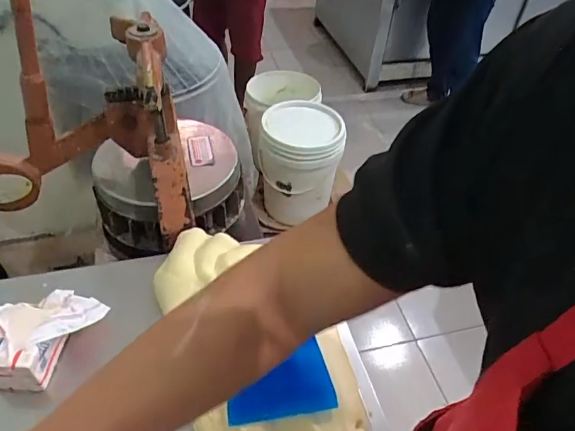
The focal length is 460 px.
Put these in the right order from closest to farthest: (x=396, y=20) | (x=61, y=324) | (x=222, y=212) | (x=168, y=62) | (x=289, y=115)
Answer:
(x=61, y=324) < (x=222, y=212) < (x=168, y=62) < (x=289, y=115) < (x=396, y=20)

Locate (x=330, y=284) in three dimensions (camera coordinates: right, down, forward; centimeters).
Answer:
(3.2, 5.1, 34.2)

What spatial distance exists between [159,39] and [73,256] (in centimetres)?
124.1

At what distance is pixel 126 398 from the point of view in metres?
0.320

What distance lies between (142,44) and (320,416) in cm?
59.9

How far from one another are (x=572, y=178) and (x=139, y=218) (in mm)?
731

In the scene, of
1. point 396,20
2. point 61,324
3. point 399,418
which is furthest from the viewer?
point 396,20

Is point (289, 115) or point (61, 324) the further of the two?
point (289, 115)

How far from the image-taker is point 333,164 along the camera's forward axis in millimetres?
1641

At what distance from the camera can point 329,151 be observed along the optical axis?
62.92 inches

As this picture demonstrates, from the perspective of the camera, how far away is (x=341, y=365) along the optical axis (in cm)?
61.5

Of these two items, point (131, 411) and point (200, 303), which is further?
point (200, 303)

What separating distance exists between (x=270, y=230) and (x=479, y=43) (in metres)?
1.695

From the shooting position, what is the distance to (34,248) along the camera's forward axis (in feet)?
5.202

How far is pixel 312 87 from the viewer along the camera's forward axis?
2.038 meters

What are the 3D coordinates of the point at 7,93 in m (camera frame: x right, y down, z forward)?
(-0.718, -0.314, 1.188)

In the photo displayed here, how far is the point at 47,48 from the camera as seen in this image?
3.747 feet

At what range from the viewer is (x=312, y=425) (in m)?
0.562

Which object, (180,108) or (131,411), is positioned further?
(180,108)

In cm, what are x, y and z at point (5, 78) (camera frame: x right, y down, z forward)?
(-70.8, -34.6, 116.4)

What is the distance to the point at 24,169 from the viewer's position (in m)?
0.871

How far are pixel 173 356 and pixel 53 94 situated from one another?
3.593 ft

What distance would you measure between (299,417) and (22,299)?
0.478m
